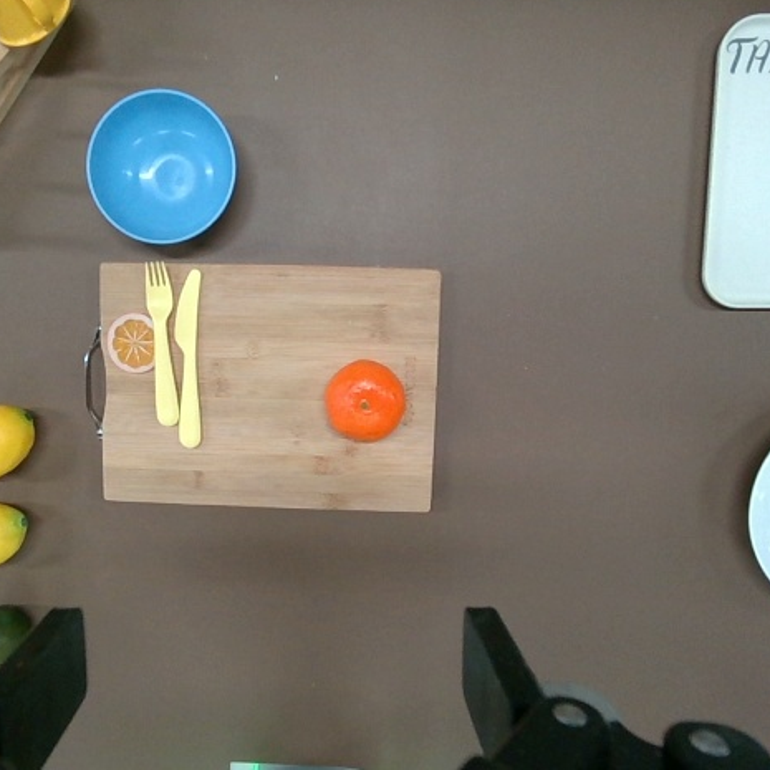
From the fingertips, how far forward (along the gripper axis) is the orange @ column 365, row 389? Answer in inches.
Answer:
16 in
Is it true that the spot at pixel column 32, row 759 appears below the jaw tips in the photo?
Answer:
yes
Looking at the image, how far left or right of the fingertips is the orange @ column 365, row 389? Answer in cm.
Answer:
5 cm right
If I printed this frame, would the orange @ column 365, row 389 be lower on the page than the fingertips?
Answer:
no
